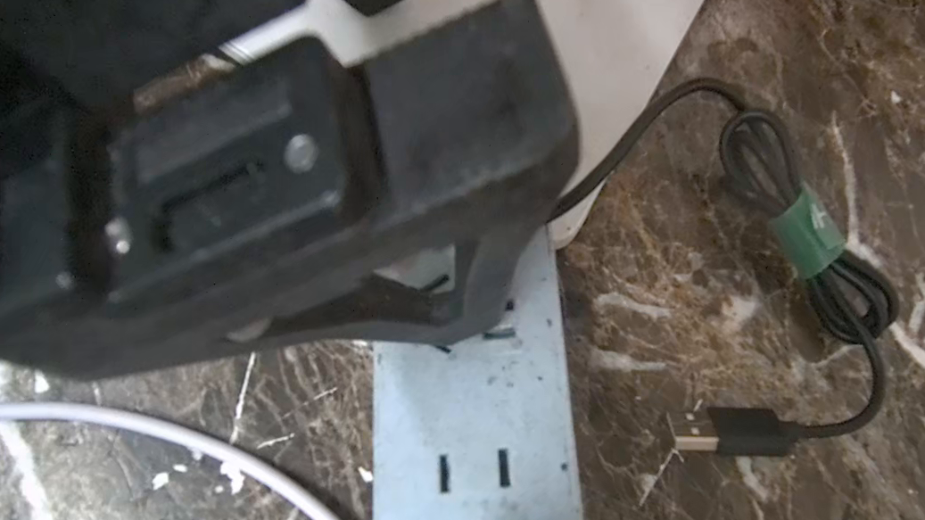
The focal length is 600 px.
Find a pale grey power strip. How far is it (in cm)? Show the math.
Position in the image: (472, 407)
Opposite edges: (374, 472), (576, 470)
Span in the image = √((576 - 374)² + (472 - 470)²) = 202 px
Actual span ≈ 4.2 cm
Depth = focal length · actual span / span in the image = 600 · 4.2 / 202 = 12.5 cm
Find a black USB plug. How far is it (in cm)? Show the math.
Position in the image: (733, 433)
Opposite edges: (672, 430), (798, 432)
Span in the image = √((798 - 672)² + (432 - 430)²) = 126 px
Actual span ≈ 3.5 cm
Depth = focal length · actual span / span in the image = 600 · 3.5 / 126 = 16.7 cm
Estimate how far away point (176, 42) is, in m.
0.06
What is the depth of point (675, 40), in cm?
18.6
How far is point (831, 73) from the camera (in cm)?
21.1
